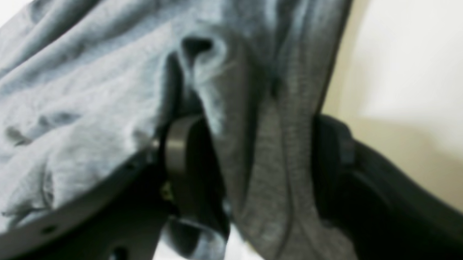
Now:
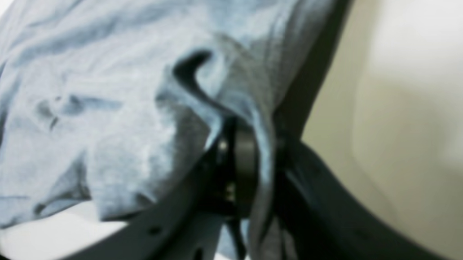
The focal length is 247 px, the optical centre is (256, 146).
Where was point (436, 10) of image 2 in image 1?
[427, 124]
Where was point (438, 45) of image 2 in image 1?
[433, 167]
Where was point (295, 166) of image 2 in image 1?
on the gripper
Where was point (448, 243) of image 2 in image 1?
out of view
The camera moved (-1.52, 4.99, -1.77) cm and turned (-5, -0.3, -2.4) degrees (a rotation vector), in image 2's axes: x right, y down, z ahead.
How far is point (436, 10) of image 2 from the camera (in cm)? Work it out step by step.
Match in image 1: (427, 124)
Lens distortion: small
Corrected for the turn = (427, 124) rotated by (5, 0.3, 2.4) degrees = (432, 109)
Disparity in y = 109 - 10 = 99 px
Pixels from centre = 109 - 146 = -37 px
Depth = (focal length * move down - pixels from centre * move ahead) / disparity = (247 * 4.99 - (-37) * (-1.77)) / 99 = (1232.53 - 65.49) / 99 = 1167.04 / 99 = 11.8 cm
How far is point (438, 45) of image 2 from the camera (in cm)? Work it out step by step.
Match in image 1: (433, 167)
Lens distortion: small
Corrected for the turn = (433, 167) rotated by (5, 0.3, 2.4) degrees = (434, 153)
Disparity in y = 153 - 45 = 108 px
Pixels from centre = 153 - 146 = 7 px
Depth = (focal length * move down - pixels from centre * move ahead) / disparity = (247 * 4.99 - 7 * (-1.77)) / 108 = (1232.53 - (-12.39)) / 108 = 1244.92 / 108 = 11.5 cm
